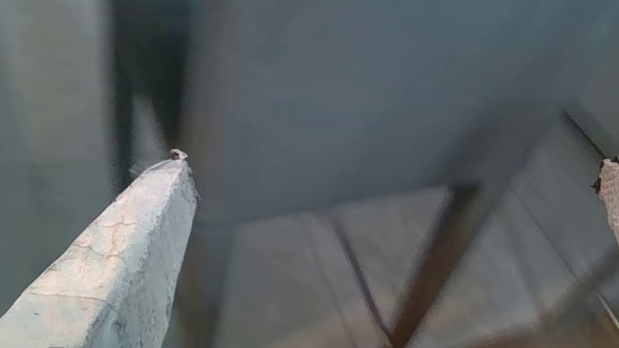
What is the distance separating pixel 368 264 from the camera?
1.12 metres

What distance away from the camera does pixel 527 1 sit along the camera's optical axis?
393 millimetres

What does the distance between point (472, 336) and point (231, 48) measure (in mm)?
895

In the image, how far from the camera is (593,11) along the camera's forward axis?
1.389 ft

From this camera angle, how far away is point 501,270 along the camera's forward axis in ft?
3.85

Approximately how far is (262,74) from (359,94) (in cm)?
8.4

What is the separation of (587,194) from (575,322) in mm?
432

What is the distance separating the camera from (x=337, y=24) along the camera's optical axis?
0.35 m

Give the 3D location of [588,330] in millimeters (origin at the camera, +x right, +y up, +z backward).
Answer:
(610, -341, -1109)

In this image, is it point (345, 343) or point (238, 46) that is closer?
point (238, 46)

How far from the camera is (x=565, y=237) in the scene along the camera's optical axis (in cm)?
127.3

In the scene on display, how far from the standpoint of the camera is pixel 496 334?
41.62 inches

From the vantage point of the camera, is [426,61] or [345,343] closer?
[426,61]

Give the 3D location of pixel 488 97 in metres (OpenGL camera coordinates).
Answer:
(0.159, 0.067, -0.467)

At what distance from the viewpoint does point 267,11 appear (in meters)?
0.33

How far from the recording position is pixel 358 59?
38.2 cm

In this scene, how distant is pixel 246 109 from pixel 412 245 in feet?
2.88

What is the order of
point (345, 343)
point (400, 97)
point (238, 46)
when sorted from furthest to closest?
point (345, 343), point (400, 97), point (238, 46)

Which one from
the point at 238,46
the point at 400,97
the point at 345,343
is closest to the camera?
the point at 238,46

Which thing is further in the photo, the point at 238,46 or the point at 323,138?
the point at 323,138

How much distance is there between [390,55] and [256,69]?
9.9cm

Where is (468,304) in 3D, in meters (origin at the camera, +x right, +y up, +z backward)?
(0.335, -0.275, -1.093)

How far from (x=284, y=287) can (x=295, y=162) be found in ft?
2.11
